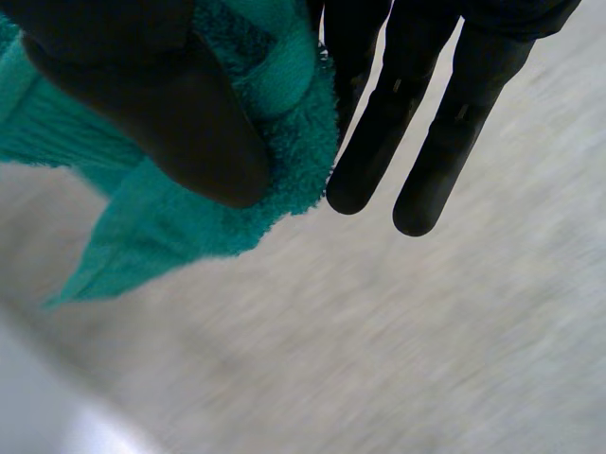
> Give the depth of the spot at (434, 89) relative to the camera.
60.5 centimetres
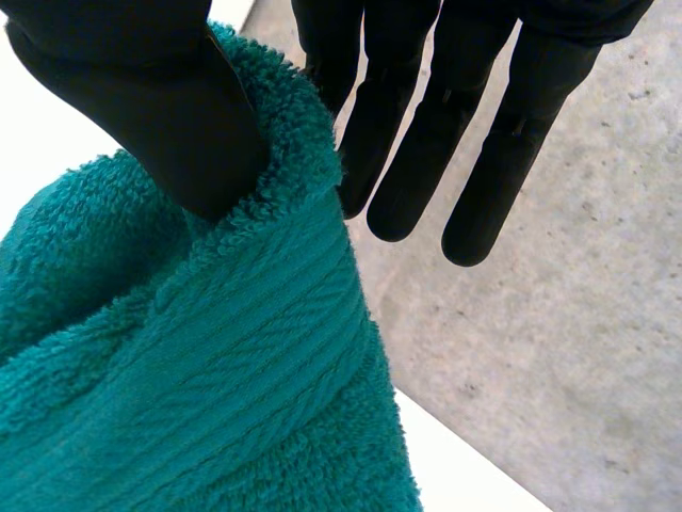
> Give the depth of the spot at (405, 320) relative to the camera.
72.0 centimetres
